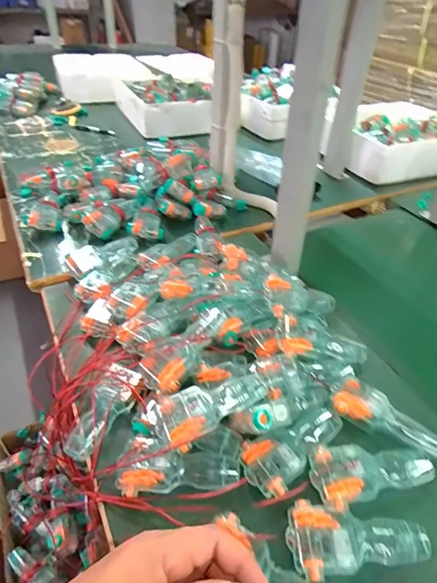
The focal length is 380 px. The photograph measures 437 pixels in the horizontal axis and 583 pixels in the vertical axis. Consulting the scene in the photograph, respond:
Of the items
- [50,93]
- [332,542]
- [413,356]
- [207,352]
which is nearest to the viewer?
[332,542]

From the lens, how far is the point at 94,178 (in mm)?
843

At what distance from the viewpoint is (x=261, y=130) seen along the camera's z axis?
48.38 inches

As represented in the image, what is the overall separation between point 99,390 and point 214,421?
5.83 inches

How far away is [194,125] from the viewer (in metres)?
1.20

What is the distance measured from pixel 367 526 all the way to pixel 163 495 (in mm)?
199

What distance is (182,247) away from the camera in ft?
2.31

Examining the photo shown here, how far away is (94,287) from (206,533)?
0.44 metres

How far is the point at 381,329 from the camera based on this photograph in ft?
3.08

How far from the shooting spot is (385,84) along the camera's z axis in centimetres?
172.7

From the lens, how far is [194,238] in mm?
704

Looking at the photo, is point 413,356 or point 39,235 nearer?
point 39,235

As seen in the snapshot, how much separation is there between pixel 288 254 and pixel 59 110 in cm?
103.1

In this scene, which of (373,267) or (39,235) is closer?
(39,235)

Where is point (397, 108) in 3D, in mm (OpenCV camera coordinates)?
(522, -534, 1103)

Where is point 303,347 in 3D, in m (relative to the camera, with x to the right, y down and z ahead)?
(0.111, 0.073, 0.495)

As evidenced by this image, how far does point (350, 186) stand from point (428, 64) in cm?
115.4

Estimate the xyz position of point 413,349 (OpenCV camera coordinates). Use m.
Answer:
(0.461, 0.138, 0.897)

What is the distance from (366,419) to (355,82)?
31.15 inches

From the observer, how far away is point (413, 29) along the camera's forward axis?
157.0 cm

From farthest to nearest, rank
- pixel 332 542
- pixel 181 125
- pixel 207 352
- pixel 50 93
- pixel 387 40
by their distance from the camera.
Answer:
pixel 387 40 → pixel 50 93 → pixel 181 125 → pixel 207 352 → pixel 332 542

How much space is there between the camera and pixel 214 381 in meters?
0.45

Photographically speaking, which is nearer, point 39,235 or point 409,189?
point 39,235
